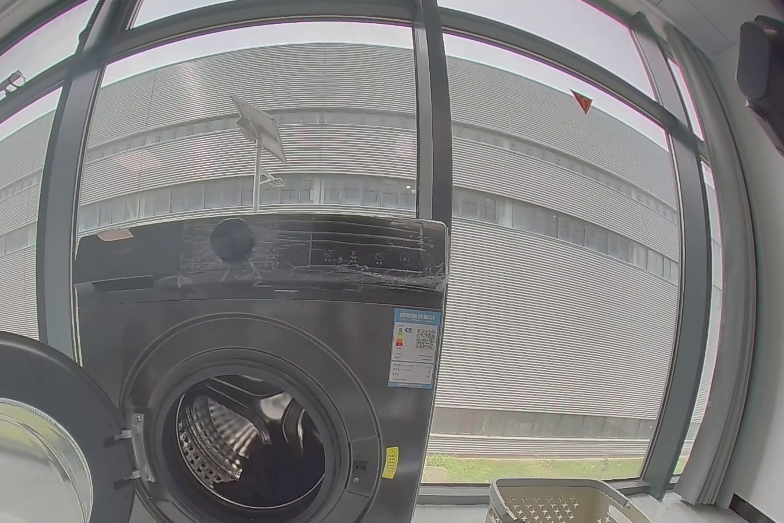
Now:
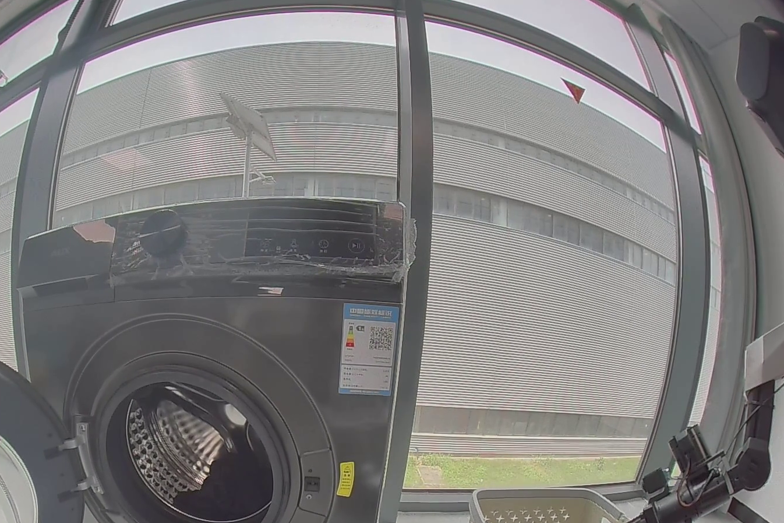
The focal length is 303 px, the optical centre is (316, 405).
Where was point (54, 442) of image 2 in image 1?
[112, 431]
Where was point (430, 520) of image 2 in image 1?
[445, 513]
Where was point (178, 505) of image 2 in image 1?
[221, 493]
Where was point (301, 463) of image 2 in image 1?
[350, 448]
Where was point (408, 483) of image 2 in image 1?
[424, 478]
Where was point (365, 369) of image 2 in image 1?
[411, 366]
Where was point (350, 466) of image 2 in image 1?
[395, 451]
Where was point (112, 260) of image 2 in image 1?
[181, 262]
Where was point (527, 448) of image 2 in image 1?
[536, 444]
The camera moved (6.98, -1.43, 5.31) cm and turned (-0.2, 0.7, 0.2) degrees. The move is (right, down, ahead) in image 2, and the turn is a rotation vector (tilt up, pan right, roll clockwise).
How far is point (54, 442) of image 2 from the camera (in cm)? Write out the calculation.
Same point in image 1: (112, 431)
Lens distortion: too large to triangulate
Depth: about 37.4 cm
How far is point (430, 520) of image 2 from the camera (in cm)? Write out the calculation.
Same point in image 1: (445, 513)
Lens distortion: too large to triangulate
Depth: about 106.4 cm
